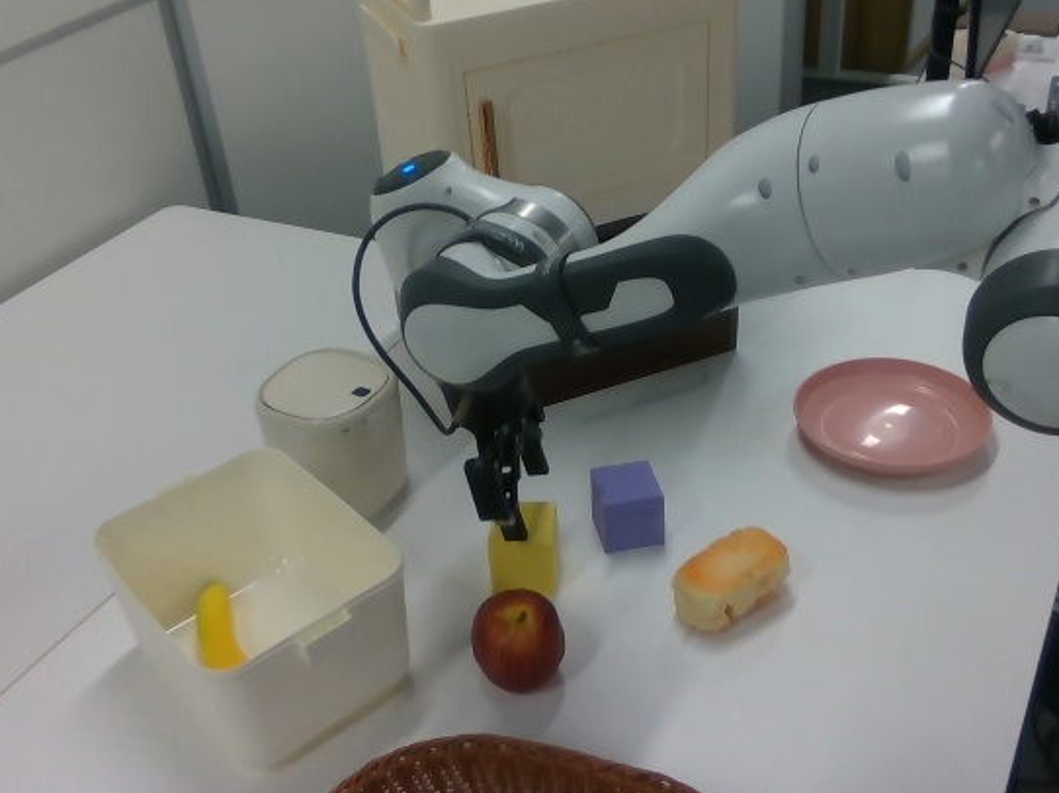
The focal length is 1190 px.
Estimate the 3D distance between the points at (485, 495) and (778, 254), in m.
0.384
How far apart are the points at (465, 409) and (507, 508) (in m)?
0.092
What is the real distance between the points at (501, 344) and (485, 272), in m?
0.051
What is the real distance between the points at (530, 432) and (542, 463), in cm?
5.6
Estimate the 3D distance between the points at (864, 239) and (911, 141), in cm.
6.0
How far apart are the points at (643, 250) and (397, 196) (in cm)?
24.0
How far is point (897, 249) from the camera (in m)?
0.676
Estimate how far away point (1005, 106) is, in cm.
65.4
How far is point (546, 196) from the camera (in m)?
0.883
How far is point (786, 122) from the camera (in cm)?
71.5
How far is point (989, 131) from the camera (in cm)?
63.9
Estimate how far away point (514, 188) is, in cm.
89.0
